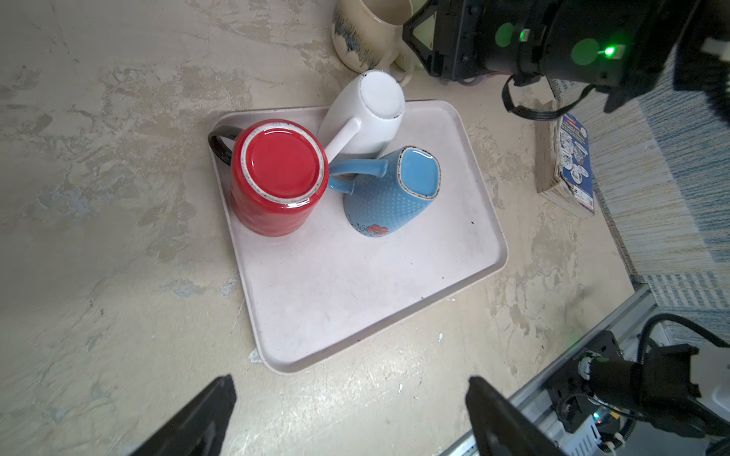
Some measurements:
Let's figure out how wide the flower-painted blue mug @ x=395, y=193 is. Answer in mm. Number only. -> 78
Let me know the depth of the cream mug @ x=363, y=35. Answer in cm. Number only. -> 33.4
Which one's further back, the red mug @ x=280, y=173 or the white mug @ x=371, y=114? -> white mug
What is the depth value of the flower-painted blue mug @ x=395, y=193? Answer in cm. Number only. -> 24.3
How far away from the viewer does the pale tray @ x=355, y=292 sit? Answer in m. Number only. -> 0.297
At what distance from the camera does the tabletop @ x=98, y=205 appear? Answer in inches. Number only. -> 9.0
